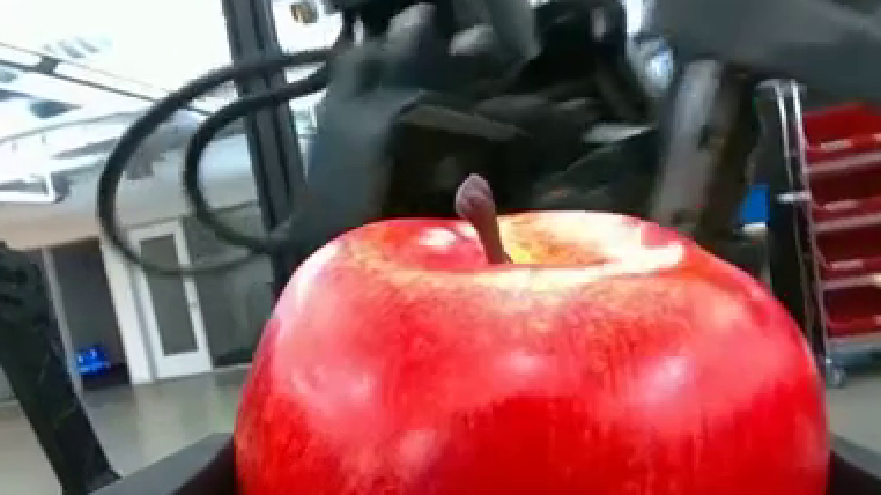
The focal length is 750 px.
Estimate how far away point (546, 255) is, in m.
0.10
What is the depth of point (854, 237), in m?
3.67
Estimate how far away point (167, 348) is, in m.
5.19
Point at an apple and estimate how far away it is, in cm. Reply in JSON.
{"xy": [532, 419], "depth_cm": 7.6}
